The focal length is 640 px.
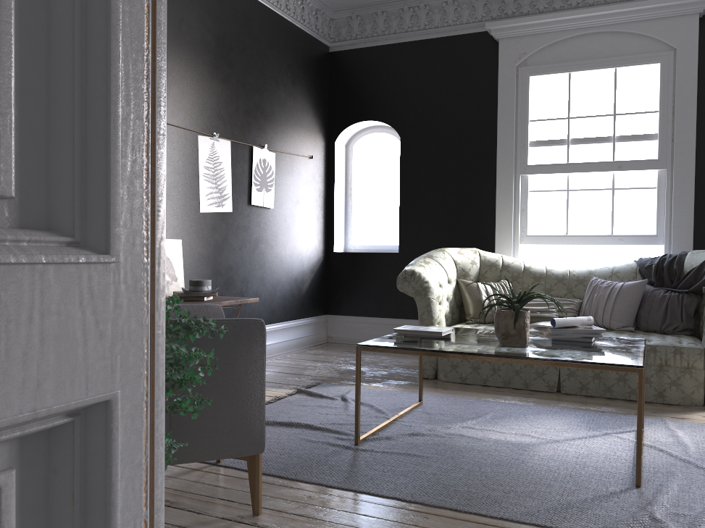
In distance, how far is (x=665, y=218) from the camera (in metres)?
6.06

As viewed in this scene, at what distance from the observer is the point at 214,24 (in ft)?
18.7

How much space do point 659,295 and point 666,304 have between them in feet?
0.35

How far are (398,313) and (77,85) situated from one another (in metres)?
6.70

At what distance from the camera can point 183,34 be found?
17.5 feet

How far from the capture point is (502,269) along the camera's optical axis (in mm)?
6131

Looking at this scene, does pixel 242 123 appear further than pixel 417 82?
No

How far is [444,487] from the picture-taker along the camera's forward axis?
290cm

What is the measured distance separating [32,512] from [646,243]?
250 inches

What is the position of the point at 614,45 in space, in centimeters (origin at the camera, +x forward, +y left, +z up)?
(626, -255, 212)

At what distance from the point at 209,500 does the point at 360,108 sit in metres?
5.60

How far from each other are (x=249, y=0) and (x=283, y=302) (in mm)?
3011

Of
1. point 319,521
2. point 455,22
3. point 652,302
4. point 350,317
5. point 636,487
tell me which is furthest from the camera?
point 350,317

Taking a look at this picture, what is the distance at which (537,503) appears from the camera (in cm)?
272

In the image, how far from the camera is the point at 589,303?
5.56 meters

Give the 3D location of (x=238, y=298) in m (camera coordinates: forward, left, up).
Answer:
(4.84, 0.86, -0.26)

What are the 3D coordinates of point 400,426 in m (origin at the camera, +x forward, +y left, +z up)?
(3.92, -0.29, -1.00)

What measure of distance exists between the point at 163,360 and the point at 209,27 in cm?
534

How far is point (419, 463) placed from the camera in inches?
127

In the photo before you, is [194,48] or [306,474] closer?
[306,474]

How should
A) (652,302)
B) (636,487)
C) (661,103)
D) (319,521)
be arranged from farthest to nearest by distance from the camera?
1. (661,103)
2. (652,302)
3. (636,487)
4. (319,521)

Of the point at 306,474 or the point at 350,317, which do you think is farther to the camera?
the point at 350,317

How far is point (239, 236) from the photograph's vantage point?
6086 millimetres
